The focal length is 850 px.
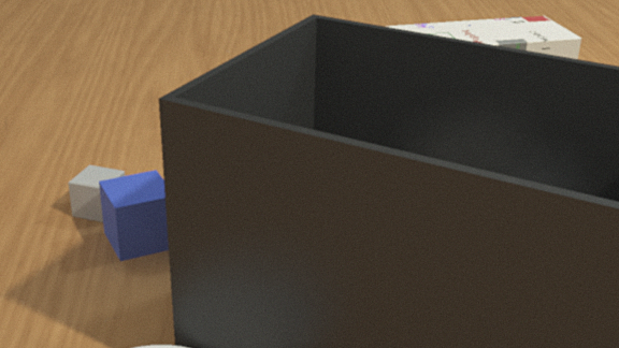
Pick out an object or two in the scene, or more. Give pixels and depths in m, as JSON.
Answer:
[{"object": "block", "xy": [134, 214], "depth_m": 0.737}]

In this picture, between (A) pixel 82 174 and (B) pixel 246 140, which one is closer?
(B) pixel 246 140

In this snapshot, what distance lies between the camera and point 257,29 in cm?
134.6

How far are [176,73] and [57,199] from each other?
14.40 inches

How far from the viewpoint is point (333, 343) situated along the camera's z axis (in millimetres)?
525

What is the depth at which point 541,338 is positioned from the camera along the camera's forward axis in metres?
0.45

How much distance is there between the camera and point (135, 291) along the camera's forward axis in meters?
0.71

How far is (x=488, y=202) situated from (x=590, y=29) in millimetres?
1031

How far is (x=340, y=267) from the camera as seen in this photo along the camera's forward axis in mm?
499

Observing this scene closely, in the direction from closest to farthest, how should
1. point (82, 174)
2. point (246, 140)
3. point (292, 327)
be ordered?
point (246, 140), point (292, 327), point (82, 174)

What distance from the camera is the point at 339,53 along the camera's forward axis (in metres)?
0.67

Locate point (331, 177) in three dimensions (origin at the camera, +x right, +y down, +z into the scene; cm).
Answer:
(1.2, 0.2, 47.6)

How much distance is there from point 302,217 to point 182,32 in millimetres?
885

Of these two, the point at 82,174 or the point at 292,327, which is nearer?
the point at 292,327

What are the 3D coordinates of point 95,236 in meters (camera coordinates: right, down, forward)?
(-0.199, 0.058, 0.786)

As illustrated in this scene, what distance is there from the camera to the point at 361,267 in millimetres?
491

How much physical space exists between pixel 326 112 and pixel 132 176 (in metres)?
0.20

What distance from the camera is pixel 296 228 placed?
502mm
